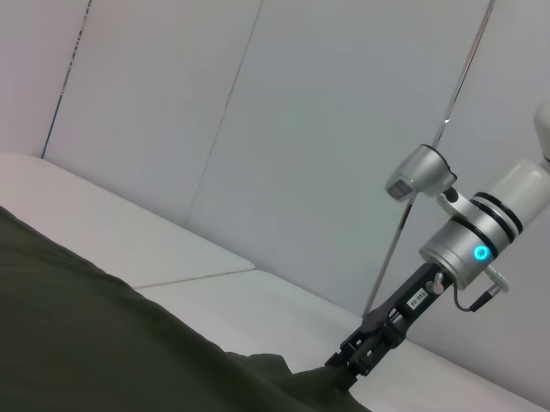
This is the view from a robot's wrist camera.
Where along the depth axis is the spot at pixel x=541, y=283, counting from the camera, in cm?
77.5 centimetres from the camera.
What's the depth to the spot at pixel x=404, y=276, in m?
Roughly 0.841 metres from the viewpoint.
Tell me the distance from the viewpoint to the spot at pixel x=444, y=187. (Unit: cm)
The depth is 58.9 centimetres.
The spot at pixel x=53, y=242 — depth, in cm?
65.6 centimetres from the camera.
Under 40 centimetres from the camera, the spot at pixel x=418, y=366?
No
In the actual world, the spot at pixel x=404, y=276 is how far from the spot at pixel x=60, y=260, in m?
About 0.490 metres.
